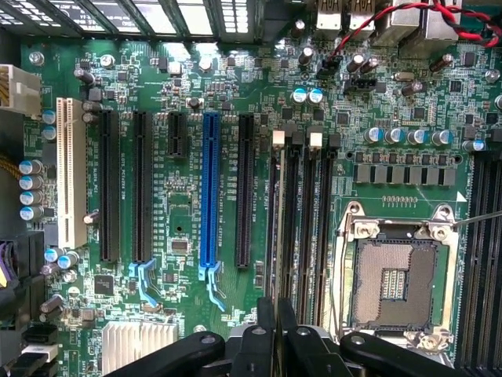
Query: check: width of the bare cpu socket at 392,283 < 90 mm? Answer in JSON.
Result: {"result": true}
